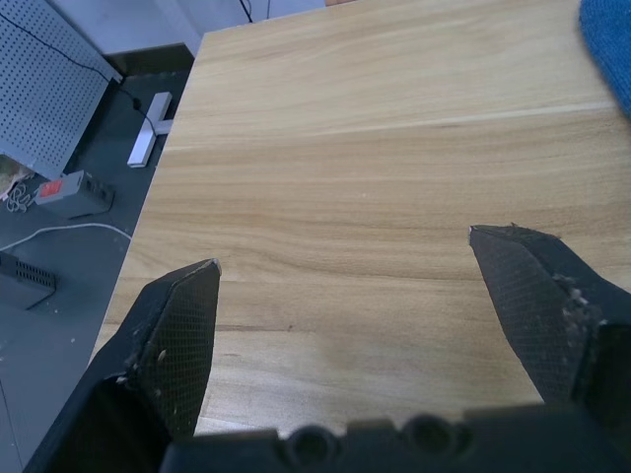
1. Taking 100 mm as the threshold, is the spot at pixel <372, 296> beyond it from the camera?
yes
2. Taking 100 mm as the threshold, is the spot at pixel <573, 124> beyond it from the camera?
yes
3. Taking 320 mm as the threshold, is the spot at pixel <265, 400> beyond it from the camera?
no
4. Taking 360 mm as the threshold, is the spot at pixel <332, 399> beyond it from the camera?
no
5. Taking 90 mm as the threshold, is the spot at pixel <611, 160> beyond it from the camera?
yes
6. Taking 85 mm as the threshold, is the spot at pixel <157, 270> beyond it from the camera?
yes
